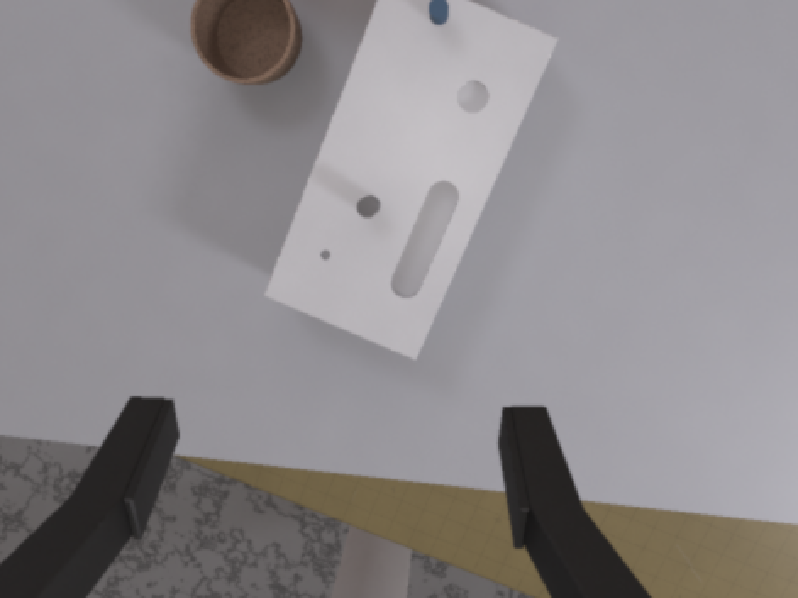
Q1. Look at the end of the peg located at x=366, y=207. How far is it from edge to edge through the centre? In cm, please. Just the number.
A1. 0.9

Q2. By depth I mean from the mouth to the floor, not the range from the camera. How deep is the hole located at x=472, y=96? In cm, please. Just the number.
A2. 0.4

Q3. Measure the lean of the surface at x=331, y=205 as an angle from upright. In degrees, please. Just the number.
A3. 90

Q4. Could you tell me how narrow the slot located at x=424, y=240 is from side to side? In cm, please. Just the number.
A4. 1.4

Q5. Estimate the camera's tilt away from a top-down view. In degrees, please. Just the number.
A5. 12

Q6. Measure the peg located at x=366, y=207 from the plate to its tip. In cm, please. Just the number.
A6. 1.4

